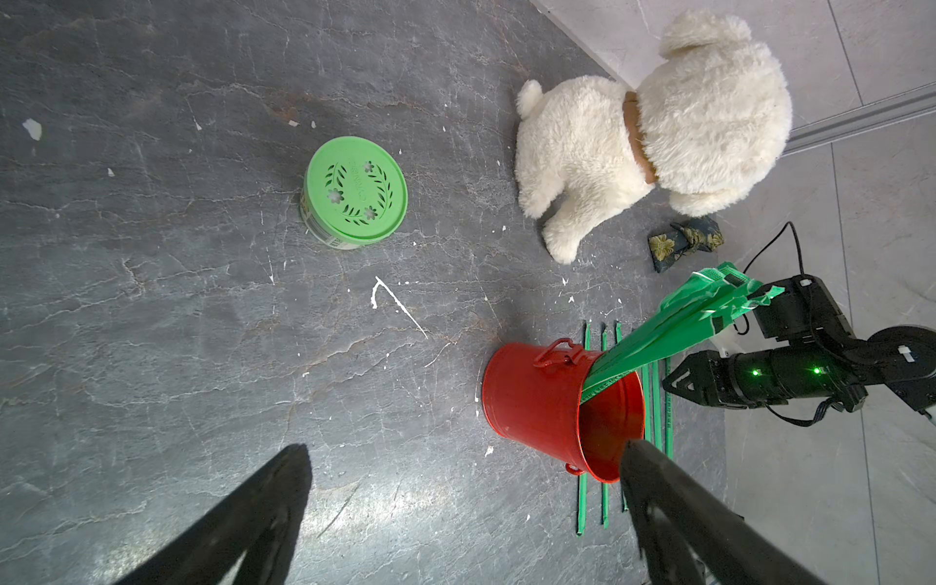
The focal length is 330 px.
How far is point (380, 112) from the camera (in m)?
0.287
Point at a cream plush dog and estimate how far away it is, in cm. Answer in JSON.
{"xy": [700, 137], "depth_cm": 26.6}
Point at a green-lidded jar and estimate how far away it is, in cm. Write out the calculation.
Pixel: (352, 204)
Edge pixels: (304, 185), (407, 203)
Span in pixels = sqrt((407 - 304)^2 + (203 - 185)^2) = 105 px
Real span ≈ 6.8 cm
Distance = focal length * real span / span in pixels = 330 * 6.8 / 105 = 21.4 cm
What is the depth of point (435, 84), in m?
0.322
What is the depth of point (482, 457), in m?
0.319
